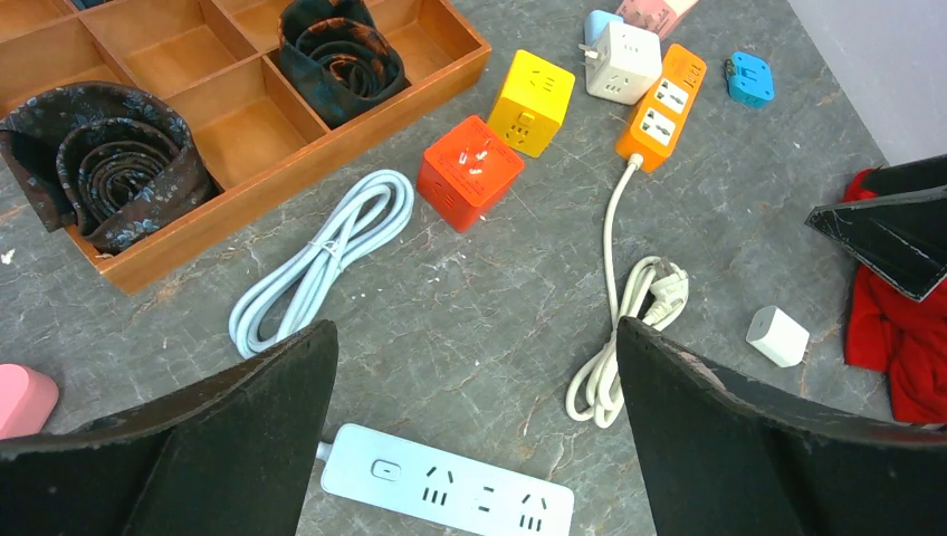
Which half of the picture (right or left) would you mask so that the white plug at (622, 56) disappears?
right

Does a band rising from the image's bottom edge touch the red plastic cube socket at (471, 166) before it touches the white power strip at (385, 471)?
no

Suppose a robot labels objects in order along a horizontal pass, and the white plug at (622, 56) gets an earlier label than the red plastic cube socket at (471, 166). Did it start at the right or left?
right

